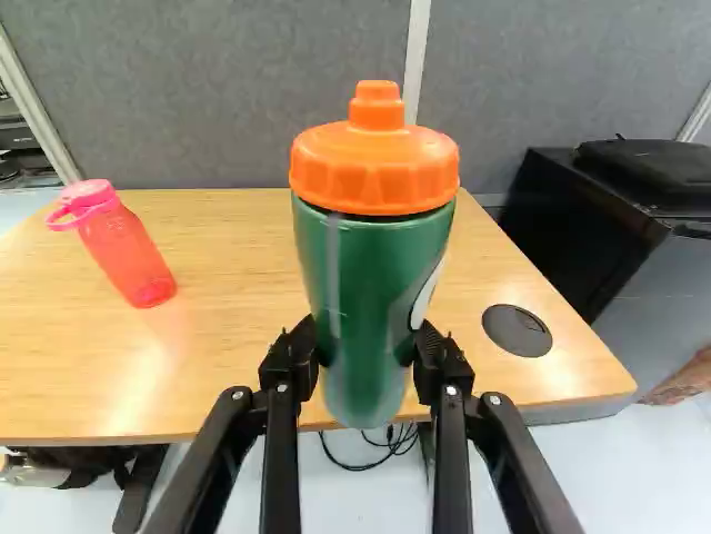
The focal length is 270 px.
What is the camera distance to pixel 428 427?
2.733ft

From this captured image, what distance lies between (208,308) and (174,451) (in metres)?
0.755

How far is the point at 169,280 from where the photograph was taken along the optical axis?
0.385 metres

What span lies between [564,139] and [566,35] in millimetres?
242

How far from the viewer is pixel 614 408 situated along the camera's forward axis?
87.8cm

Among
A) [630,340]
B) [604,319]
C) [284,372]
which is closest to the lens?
[284,372]

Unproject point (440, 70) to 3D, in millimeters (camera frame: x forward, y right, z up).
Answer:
(602, 171, 473)

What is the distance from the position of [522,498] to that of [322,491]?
0.873 m

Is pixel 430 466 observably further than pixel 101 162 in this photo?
Yes

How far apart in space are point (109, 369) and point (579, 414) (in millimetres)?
1227

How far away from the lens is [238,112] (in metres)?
0.613

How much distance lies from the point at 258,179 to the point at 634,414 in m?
1.490

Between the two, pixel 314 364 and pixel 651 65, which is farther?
pixel 651 65

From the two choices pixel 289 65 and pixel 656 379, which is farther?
pixel 656 379

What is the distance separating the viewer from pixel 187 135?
0.630 meters

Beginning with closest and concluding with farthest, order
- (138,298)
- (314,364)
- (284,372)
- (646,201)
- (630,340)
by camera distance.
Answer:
(284,372), (314,364), (138,298), (646,201), (630,340)

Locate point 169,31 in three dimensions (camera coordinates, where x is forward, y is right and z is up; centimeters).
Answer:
(50.7, -39.0, 48.7)

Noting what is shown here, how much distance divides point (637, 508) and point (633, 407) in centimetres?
36.0

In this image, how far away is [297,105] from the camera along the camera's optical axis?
2.020 feet

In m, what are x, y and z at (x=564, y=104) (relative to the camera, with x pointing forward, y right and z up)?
(0.661, 0.504, 0.439)

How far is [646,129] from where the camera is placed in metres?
0.713

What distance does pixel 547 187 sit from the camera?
2.157ft

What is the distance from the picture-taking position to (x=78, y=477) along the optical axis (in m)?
0.682
